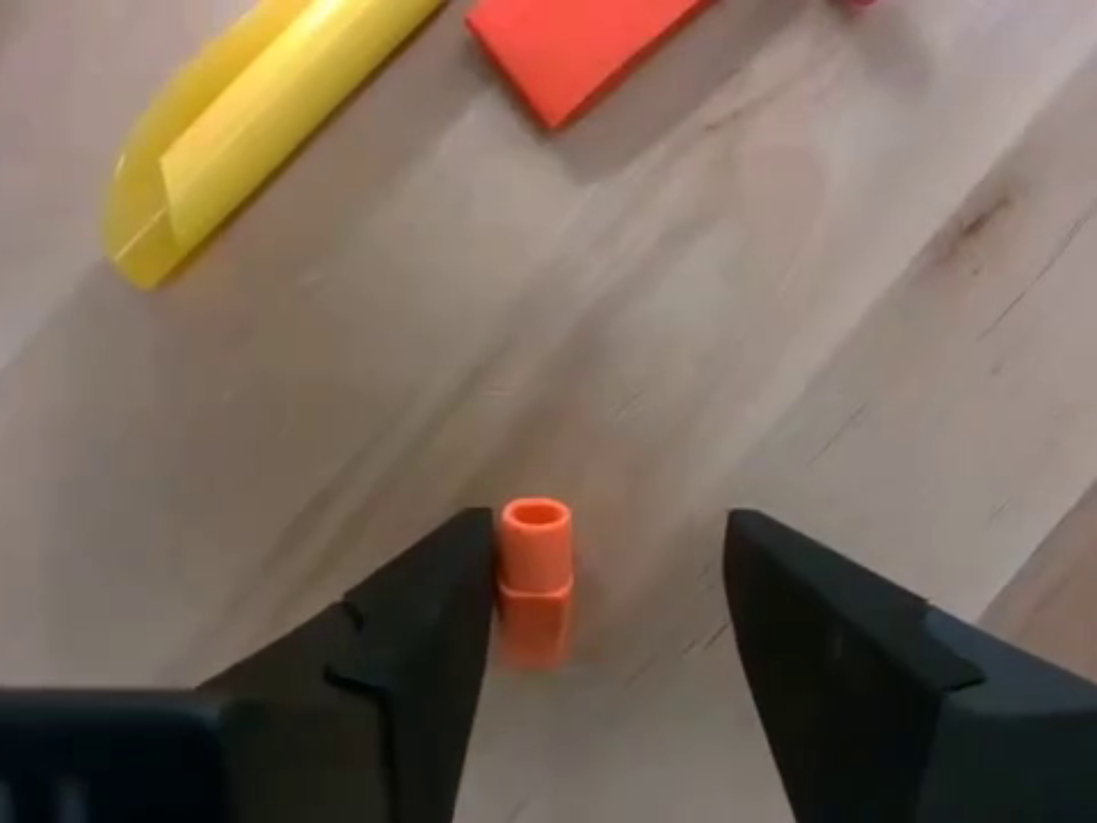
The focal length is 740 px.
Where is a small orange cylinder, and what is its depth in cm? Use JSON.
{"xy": [535, 572], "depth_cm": 9.6}
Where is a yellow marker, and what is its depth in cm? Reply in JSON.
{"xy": [252, 113], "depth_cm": 9.4}
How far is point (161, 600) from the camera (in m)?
0.097
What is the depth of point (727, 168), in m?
0.102
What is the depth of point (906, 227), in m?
0.103
